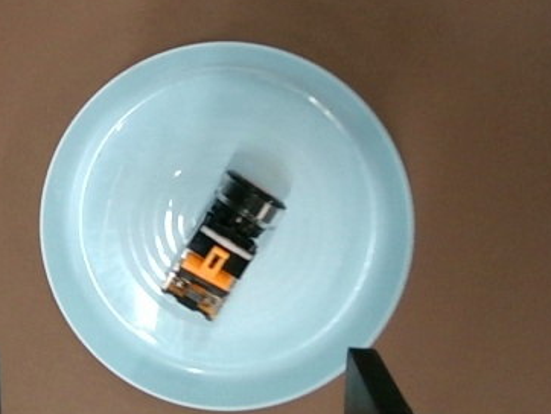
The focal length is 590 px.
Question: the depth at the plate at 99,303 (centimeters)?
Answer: roughly 30.3 centimeters

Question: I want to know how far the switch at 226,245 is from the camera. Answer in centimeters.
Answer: roughly 27.3 centimeters

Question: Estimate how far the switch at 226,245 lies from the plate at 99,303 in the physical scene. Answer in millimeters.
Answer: roughly 81 millimeters

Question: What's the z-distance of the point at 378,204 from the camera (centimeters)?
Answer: roughly 30.8 centimeters

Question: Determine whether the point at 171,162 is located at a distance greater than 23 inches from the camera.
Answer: no

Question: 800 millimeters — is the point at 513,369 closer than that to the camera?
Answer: yes

